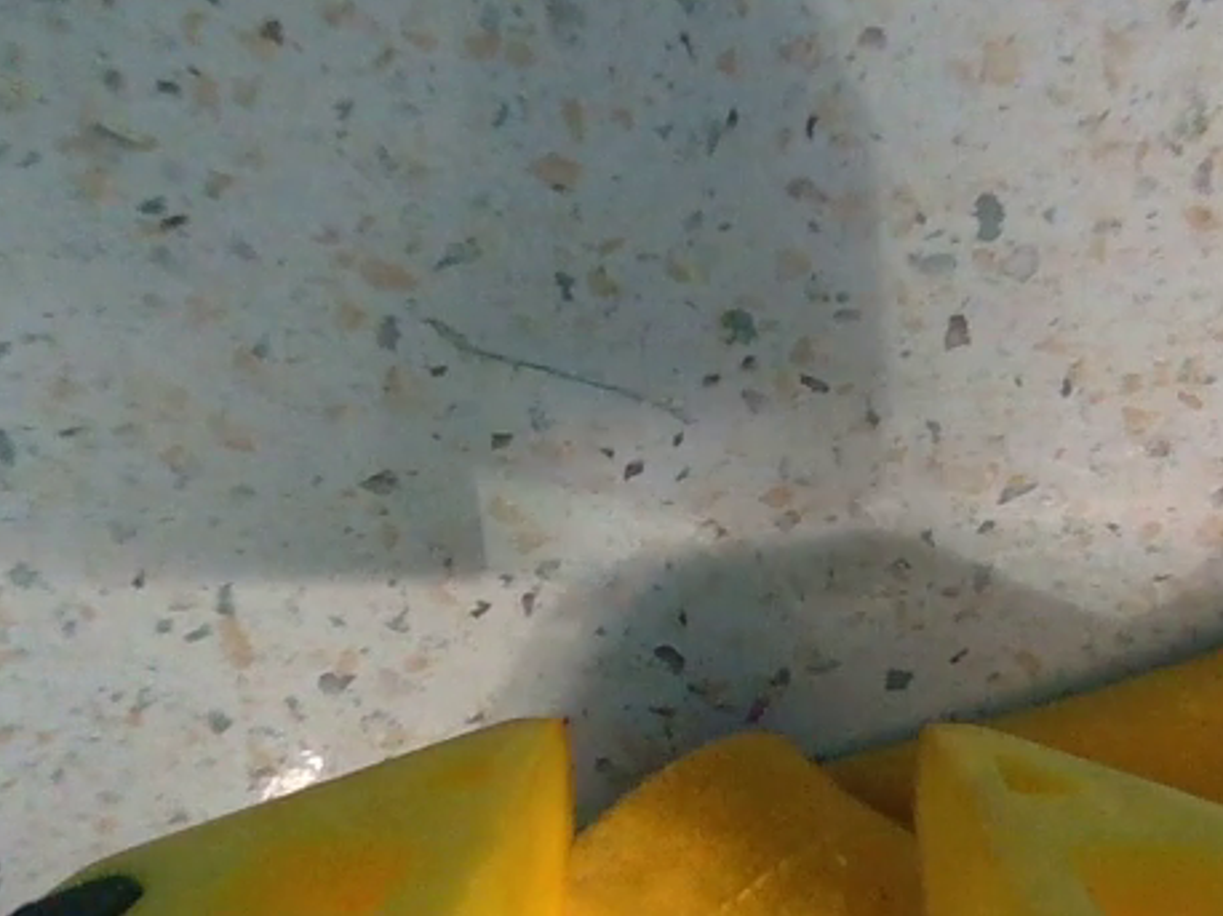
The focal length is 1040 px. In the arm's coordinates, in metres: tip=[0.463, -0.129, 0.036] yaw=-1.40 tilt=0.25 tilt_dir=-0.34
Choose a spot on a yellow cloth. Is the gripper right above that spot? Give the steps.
Yellow cloth: pixel (741, 898)
Spot straight below the gripper: (718, 664)
Offset right in the picture ≈ 0.000 m
Offset up in the picture ≈ -0.011 m
Picture right, in the arm's axes = (cos(yaw), sin(yaw)) = (cos(-1.40), sin(-1.40)) = (0.170, -0.985)
Picture up, in the arm's axes = (-sin(yaw), cos(yaw)) = (0.985, 0.170)
Move = offset right × picture right + offset up × picture up = 0.000 × (0.170, -0.985) + (-0.011) × (0.985, 0.170) = (-0.011, -0.002) m
Target = tip + move = (0.463, -0.129) + (-0.011, -0.002) = (0.452, -0.131) m
Distance to move = √((-0.011)² + (-0.002)²) = 0.011 m
Lined up (within 0.02 m)? 0.011 < 0.02, so yes
